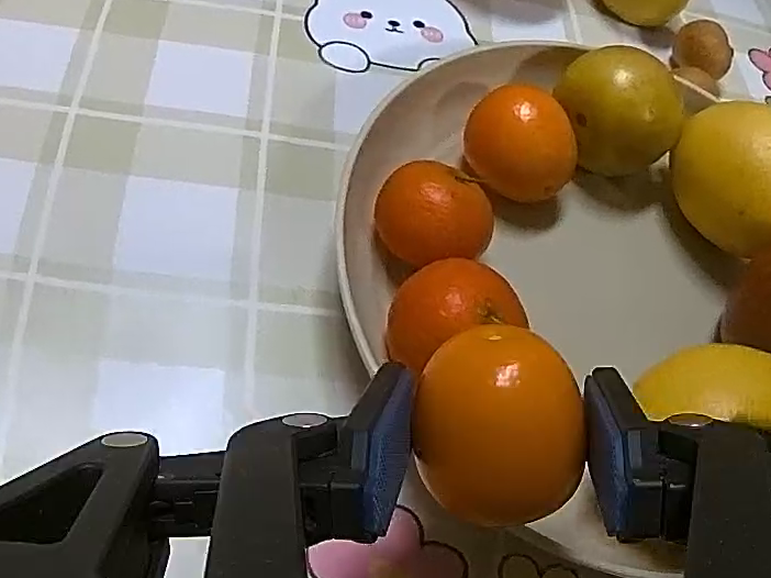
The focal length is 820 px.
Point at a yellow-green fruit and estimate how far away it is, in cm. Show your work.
Location: (621, 110)
Endpoints: (603, 47), (643, 171)
Apparent size = √((643 - 603)² + (171 - 47)²) = 130 px
Physical size ≈ 4.6 cm
Distance = focal length · physical size / apparent size = 820 · 4.6 / 130 = 29.0 cm
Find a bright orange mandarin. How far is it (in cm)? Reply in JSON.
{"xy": [500, 425], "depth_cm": 13.2}
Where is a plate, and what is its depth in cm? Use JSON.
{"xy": [599, 304], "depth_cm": 26.5}
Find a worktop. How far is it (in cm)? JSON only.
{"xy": [17, 107], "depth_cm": 23.4}
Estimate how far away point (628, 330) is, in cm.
26.3
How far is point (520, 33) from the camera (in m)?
0.347
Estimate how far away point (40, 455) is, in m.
0.176
